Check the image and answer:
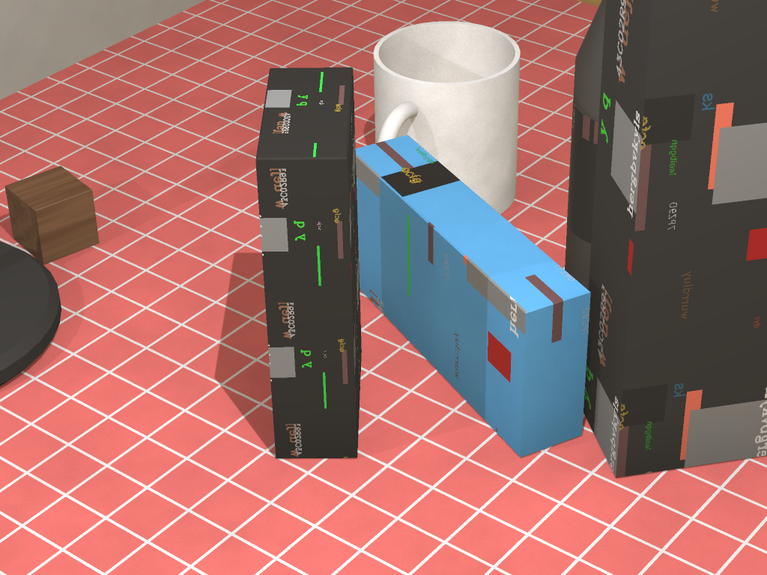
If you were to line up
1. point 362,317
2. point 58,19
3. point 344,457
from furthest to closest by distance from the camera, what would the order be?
point 58,19 > point 362,317 > point 344,457

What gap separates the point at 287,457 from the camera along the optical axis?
831mm

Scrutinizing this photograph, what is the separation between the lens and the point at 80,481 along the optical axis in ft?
2.692

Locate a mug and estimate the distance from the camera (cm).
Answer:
(454, 111), 96.9 cm

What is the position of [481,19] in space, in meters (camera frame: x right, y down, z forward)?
(0.074, -0.200, 1.258)

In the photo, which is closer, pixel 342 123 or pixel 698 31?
pixel 698 31

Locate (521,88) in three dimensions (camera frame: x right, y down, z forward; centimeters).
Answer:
(9.6, -13.7, 116.3)

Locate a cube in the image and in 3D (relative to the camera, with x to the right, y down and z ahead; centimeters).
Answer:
(52, 214), at (-19.1, -4.2, 97.3)

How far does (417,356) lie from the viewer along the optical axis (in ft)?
2.962

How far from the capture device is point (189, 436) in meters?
0.848

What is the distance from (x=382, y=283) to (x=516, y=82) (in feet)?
0.514

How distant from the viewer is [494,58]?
102.8cm

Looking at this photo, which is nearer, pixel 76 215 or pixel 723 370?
pixel 723 370

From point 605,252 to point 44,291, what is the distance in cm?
32.5

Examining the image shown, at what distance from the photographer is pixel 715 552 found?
2.530 feet

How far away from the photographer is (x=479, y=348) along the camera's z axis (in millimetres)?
837

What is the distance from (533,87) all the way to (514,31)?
92 millimetres

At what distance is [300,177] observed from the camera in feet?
2.438

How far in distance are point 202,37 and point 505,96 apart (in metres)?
0.339
